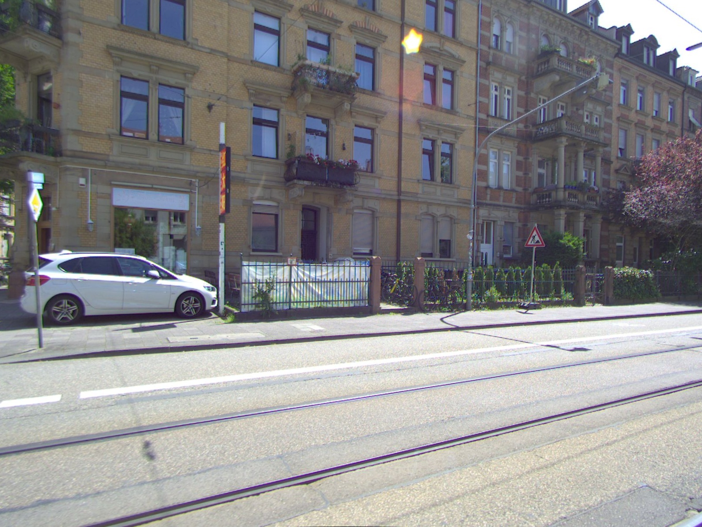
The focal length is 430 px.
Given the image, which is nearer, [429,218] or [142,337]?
[142,337]

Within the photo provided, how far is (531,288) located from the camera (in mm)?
16723

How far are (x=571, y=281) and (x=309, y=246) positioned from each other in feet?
37.1

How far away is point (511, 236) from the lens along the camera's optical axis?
2473cm

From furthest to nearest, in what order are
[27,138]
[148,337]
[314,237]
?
[314,237], [27,138], [148,337]

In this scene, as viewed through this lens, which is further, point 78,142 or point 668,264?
point 668,264

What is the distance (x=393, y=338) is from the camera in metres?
8.80

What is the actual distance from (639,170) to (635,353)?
24.5 metres

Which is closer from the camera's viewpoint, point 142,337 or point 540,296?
point 142,337

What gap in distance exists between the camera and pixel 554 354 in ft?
23.9

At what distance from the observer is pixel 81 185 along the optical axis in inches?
556

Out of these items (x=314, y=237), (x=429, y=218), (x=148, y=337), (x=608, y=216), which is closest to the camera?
(x=148, y=337)

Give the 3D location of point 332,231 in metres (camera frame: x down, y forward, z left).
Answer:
(-1.35, 19.01, 0.80)

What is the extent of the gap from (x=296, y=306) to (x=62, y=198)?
343 inches

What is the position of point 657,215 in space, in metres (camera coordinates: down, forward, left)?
(-2.38, 22.29, -15.80)

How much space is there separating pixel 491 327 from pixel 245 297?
6250mm

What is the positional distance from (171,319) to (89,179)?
704 centimetres

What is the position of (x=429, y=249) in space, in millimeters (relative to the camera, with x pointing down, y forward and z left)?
(-668, 21709, -3933)

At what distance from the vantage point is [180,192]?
51.3 ft

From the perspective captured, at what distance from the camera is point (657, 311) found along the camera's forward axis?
15.6 metres

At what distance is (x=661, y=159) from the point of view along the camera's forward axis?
24075mm

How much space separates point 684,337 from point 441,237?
1557cm

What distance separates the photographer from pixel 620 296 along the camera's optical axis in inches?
765
